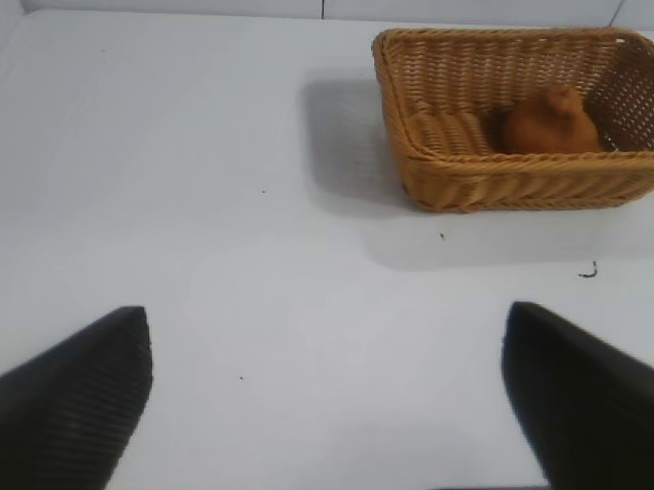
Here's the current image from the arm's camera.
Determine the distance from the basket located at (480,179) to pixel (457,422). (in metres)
approx. 0.183 metres
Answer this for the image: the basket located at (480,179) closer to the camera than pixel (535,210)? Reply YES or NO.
YES
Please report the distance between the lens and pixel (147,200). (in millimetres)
approx. 473 millimetres
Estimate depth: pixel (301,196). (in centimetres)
approx. 48.7 centimetres
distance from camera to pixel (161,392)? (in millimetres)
approx. 367 millimetres
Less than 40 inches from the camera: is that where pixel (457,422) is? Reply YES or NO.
YES
